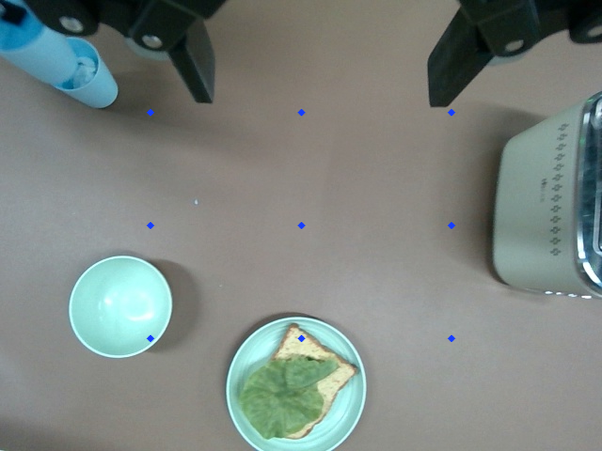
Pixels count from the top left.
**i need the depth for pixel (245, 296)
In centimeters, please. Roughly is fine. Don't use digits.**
fifty-five centimetres

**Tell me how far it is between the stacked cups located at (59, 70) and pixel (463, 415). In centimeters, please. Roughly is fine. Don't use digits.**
seventy-three centimetres

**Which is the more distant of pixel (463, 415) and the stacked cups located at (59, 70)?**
pixel (463, 415)

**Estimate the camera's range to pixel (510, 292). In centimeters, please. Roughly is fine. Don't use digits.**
fifty-seven centimetres

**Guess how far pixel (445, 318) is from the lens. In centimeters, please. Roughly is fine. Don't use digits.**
fifty-six centimetres

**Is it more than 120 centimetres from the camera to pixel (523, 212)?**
no

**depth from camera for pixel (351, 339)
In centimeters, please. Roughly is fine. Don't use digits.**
fifty-five centimetres

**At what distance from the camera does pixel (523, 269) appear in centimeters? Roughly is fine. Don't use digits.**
fifty centimetres

